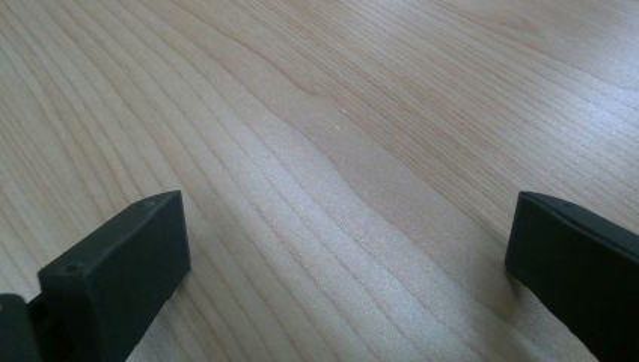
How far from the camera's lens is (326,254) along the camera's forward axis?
9.7 centimetres

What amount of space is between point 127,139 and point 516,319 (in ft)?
0.443

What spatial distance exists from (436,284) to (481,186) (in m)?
0.037

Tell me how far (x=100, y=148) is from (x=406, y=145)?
10.7cm

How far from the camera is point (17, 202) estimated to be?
0.105m

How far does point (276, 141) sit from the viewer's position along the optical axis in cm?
11.5

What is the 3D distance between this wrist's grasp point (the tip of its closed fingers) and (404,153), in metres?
0.026

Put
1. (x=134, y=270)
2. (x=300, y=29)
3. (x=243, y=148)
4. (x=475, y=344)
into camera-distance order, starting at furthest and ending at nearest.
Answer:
(x=300, y=29) > (x=243, y=148) > (x=475, y=344) > (x=134, y=270)

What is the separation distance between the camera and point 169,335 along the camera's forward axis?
8.7 cm

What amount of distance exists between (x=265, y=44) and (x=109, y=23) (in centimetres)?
7.2

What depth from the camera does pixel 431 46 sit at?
13.6 centimetres

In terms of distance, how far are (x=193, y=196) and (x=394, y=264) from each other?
0.216 ft

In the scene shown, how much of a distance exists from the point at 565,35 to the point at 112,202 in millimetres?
189

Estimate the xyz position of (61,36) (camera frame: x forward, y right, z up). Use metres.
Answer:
(0.139, -0.110, 0.062)

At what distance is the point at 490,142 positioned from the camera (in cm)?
11.5

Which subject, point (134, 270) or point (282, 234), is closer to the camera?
point (134, 270)

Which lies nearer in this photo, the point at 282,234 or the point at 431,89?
the point at 282,234

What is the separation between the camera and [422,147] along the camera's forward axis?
11.4 centimetres

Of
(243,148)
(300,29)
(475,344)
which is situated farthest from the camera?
(300,29)

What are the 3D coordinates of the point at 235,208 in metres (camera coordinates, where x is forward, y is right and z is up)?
(0.103, -0.026, -0.009)

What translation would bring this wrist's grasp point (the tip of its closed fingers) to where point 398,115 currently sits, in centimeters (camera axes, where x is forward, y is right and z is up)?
(0.7, 2.0, 3.0)

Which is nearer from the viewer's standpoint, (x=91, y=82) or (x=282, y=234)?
(x=282, y=234)

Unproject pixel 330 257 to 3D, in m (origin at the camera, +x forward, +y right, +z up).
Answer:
(0.097, 0.004, -0.023)

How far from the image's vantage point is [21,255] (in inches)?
3.82

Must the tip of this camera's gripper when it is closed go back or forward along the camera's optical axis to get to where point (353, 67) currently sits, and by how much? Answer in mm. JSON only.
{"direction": "forward", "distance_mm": 18}

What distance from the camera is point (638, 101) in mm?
123

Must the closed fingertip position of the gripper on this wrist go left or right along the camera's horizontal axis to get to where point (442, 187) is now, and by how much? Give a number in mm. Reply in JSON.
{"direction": "right", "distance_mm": 31}
